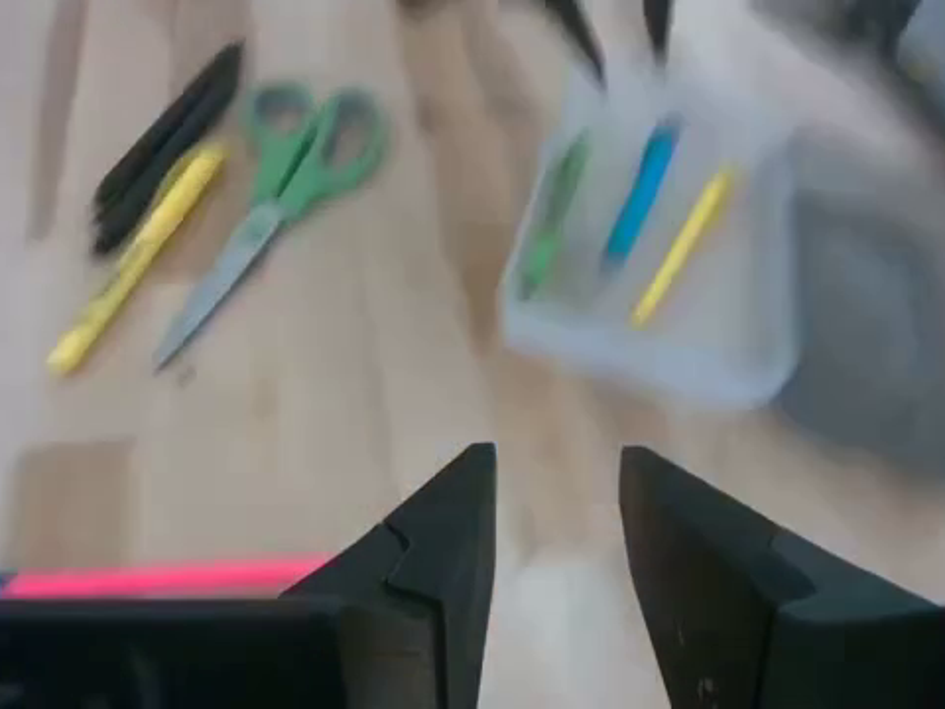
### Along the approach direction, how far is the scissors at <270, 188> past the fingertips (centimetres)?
22.6

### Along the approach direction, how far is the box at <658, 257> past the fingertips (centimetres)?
24.8

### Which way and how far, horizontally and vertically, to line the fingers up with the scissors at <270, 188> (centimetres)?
12.4 to the left; 2.4 up

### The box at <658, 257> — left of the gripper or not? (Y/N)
N

